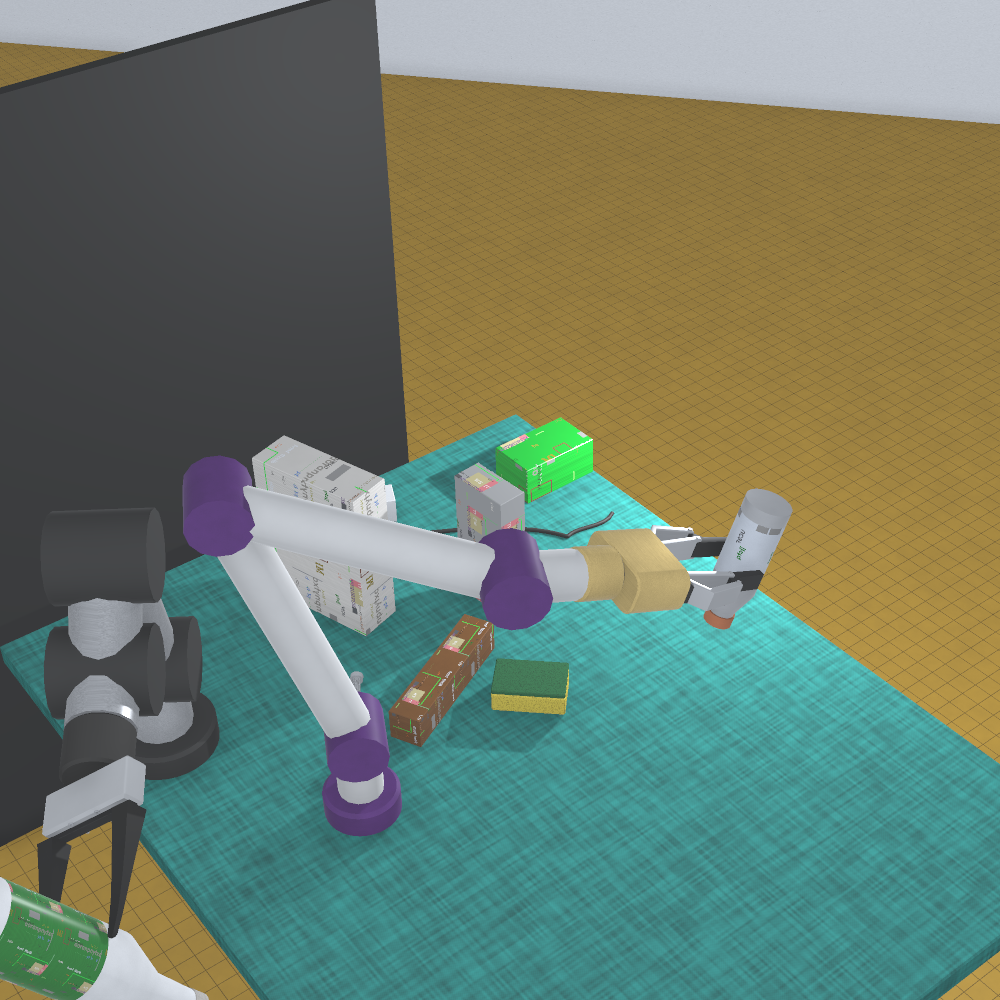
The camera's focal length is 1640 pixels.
closer to viewer the bottle at (x=750, y=545) vs the box at (x=441, y=680) ... the bottle
farther item, the spot at pixel (x=74, y=888) vs the sponge at (x=530, y=686) ... the spot at pixel (x=74, y=888)
distance from camera to the spot at pixel (x=424, y=406) ... 3.60m
the spot at pixel (x=85, y=27) depth ... 5.22m
measured depth of the spot at pixel (x=51, y=753) ... 2.60m
the sponge at (x=530, y=686) → the box at (x=441, y=680) length ... 0.10m
the spot at pixel (x=659, y=850)-the spot at pixel (x=234, y=479) closer to camera ... the spot at pixel (x=234, y=479)
Euclidean distance the bottle at (x=750, y=545) to the spot at pixel (x=85, y=27) ... 4.21m
